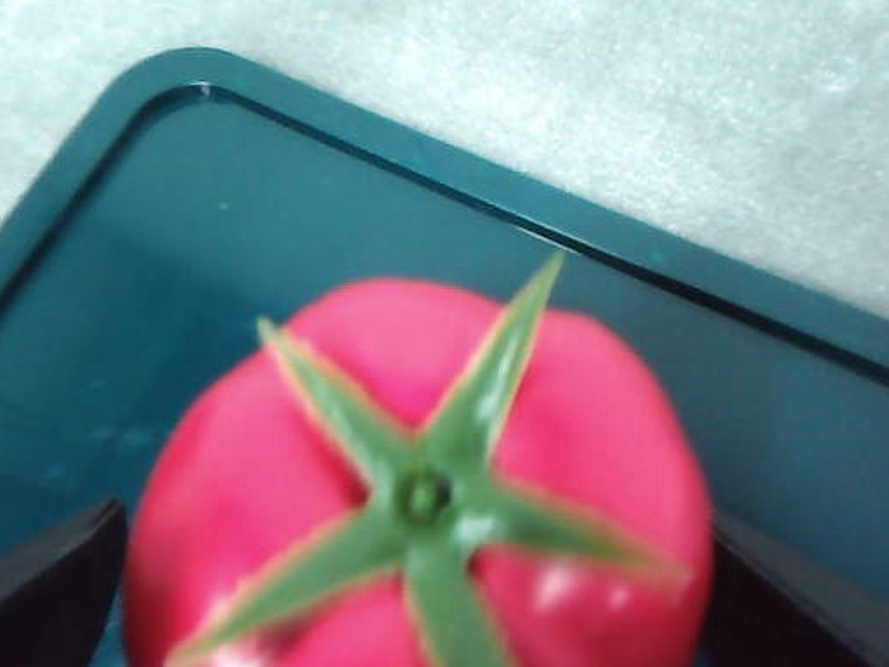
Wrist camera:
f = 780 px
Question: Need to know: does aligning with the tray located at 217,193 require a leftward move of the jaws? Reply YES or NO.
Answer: YES.

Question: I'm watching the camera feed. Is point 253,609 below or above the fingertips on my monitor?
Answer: Below.

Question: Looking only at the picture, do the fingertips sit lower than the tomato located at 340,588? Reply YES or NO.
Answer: NO.

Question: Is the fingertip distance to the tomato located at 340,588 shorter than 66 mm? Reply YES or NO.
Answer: YES.

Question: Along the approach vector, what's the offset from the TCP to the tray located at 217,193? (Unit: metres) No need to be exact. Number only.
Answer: 0.08

